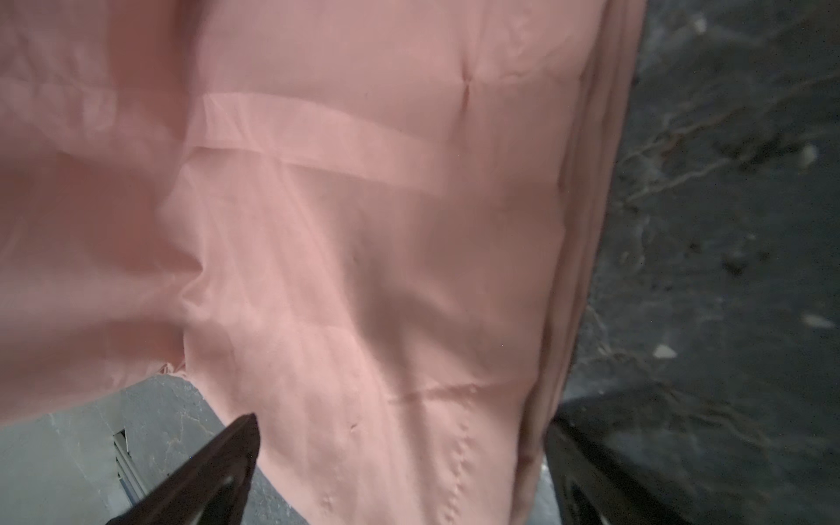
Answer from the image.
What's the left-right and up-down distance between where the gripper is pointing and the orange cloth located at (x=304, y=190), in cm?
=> Jog 3.9 centimetres left and 5.8 centimetres up.
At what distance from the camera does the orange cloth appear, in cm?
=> About 12.0 centimetres from the camera.
